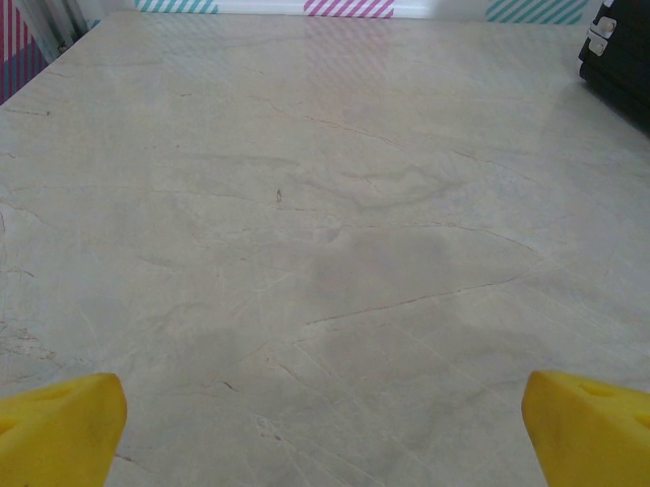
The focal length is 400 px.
> I need to know: is the spot at (385, 110) over 51 cm from the camera?
nope
> I need to know: is the spot at (208, 355) over 25 cm from the camera?
nope
> I need to know: is the spot at (403, 29) over 70 cm from the camera?
nope
> I need to know: is the spot at (285, 323) over 10 cm from the camera?
yep
> I need to know: is the spot at (217, 18) over 50 cm from the camera?
nope
> I need to know: is the spot at (298, 46) over 20 cm from the camera?
yep
